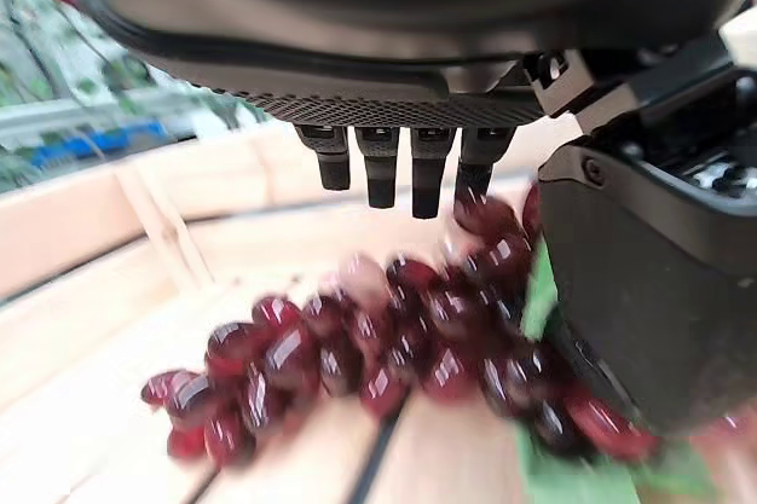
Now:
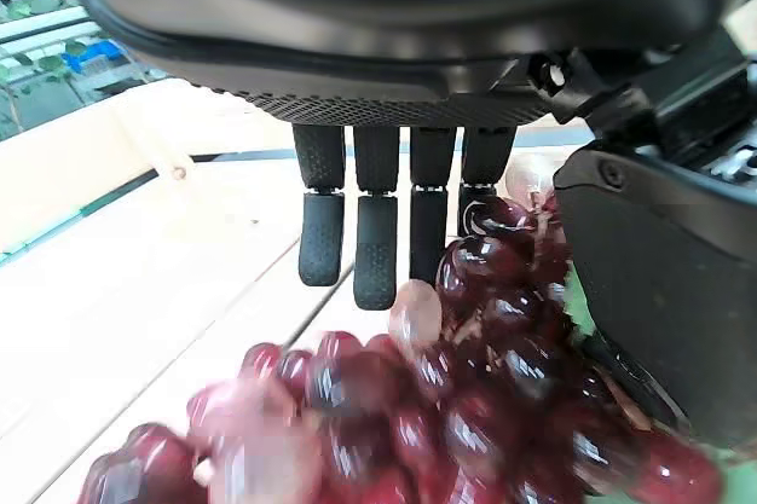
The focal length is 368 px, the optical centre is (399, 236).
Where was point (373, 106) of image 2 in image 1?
on the gripper
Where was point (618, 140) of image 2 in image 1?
on the gripper
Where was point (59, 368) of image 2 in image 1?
[16, 428]
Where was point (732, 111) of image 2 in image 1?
on the gripper
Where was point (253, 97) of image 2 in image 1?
on the gripper
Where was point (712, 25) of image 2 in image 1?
on the gripper
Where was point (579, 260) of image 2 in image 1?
on the gripper
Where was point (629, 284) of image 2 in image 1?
on the gripper
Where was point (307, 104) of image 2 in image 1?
on the gripper
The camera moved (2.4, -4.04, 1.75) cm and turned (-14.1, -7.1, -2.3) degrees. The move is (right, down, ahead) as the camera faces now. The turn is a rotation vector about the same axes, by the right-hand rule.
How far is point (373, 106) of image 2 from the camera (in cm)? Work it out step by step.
Match in image 1: it moves with the camera, so can't triangulate
Depth by eye ≈ 8.5 cm
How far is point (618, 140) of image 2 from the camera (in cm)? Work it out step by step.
Match in image 1: it moves with the camera, so can't triangulate
Depth by eye ≈ 6.3 cm
